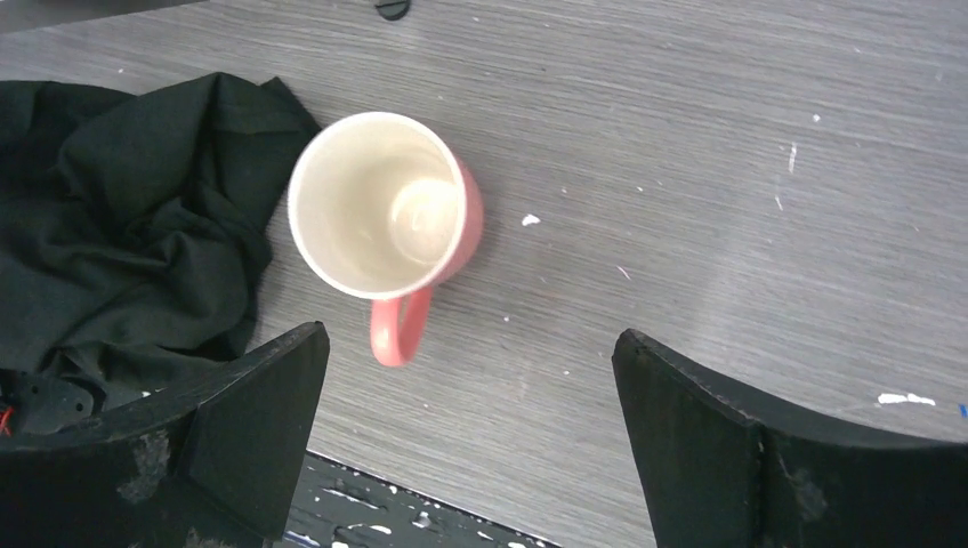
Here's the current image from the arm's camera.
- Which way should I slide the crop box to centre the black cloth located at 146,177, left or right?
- left
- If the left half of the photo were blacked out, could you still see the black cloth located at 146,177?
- no
